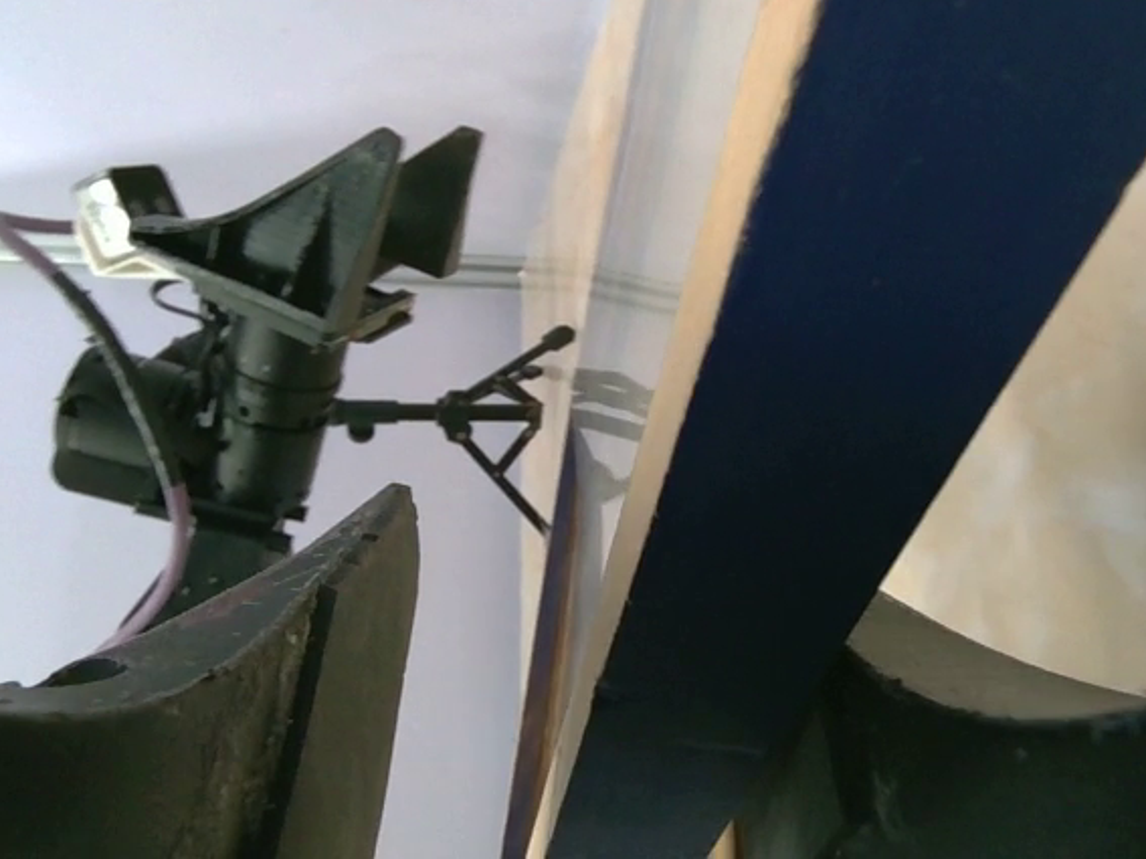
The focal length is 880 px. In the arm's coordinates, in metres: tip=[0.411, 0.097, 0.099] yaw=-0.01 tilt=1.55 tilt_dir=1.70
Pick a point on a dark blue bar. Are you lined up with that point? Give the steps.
Dark blue bar: at (1031, 9)
Where the gripper would land if it went straight down: (989, 531)
Error right in the picture ≈ 0.112 m
Error up in the picture ≈ -0.021 m (measured parallel to the ground, though from here the point appears above the landing spot)
Picture right, in the arm's axes = (cos(yaw), sin(yaw)) = (cos(-0.01), sin(-0.01)) = (1.000, -0.010)
Picture up, in the arm's axes = (-sin(yaw), cos(yaw)) = (0.010, 1.000)
Move = error right * picture right + error up * picture up = 0.112 * (1.000, -0.010) + (-0.021) * (0.010, 1.000) = (0.112, -0.022) m
New position = tip + move = (0.411, 0.097) + (0.112, -0.022) = (0.523, 0.075) m
Distance to move = sqrt(0.112^2 + (-0.022)^2) = 0.114 m
Lined up (within 0.02 m)? 0.114 >= 0.02, so no
